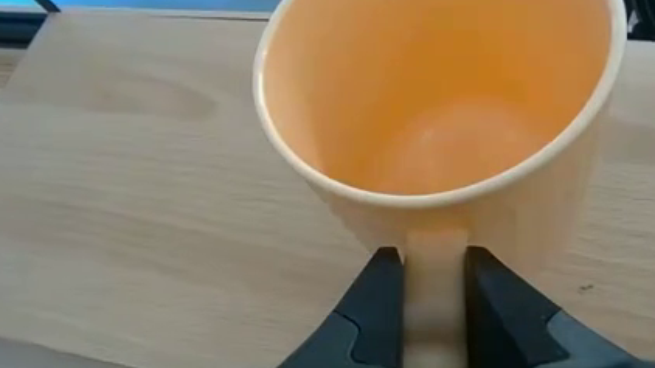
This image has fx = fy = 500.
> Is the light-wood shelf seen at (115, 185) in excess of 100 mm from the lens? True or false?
True
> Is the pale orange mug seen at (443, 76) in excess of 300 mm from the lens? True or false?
False
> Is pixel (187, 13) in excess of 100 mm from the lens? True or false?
True
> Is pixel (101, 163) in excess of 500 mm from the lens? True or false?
False
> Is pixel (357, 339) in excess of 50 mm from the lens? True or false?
True
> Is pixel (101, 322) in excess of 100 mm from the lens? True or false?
True
